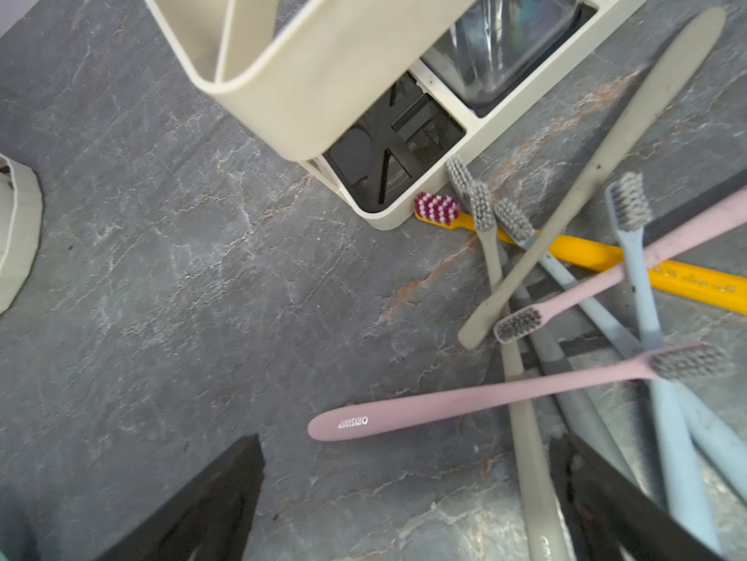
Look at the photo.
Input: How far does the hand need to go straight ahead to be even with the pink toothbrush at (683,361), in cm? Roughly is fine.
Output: Approx. 2 centimeters
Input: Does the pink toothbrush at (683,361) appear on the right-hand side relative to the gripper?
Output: Yes
